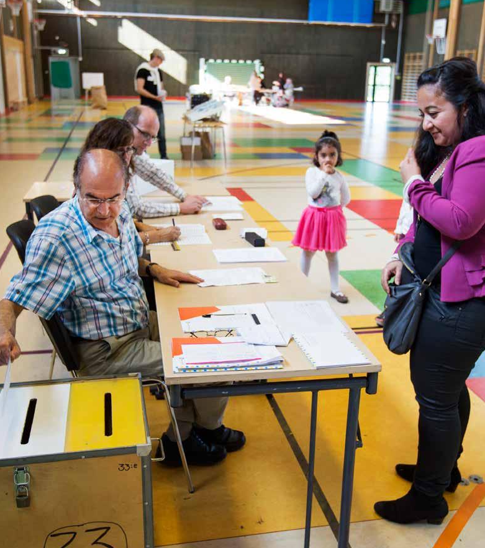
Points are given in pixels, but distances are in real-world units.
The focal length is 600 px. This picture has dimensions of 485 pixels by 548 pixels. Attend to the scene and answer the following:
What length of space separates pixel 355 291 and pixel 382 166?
6667 millimetres

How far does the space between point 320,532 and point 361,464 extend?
0.53m

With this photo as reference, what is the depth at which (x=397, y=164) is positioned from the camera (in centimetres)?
1136

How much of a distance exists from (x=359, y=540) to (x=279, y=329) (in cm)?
92

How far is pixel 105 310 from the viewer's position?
8.32 feet

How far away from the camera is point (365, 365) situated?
2.00 meters

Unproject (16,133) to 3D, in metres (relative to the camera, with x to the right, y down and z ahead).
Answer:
(-5.62, -3.51, 14.91)

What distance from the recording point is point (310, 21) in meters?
27.3

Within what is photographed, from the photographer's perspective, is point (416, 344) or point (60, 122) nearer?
point (416, 344)

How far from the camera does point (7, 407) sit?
2.01m

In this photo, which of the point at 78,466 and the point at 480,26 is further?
the point at 480,26

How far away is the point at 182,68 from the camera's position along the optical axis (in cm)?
2767

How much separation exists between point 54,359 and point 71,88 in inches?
955

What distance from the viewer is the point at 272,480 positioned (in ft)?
9.01

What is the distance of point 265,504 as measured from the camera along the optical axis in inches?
102

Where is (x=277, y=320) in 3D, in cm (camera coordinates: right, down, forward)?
(14, 18, 236)

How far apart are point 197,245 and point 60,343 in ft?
3.90

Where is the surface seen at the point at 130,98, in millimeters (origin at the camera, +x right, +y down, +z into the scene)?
(-5073, -7905, 27039)

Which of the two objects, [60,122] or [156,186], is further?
[60,122]

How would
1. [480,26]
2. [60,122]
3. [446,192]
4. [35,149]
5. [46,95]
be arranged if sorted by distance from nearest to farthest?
1. [446,192]
2. [35,149]
3. [60,122]
4. [480,26]
5. [46,95]

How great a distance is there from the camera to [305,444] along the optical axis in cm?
302

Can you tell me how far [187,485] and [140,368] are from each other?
23.8 inches

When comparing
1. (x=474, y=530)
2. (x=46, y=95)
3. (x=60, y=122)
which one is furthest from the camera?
(x=46, y=95)
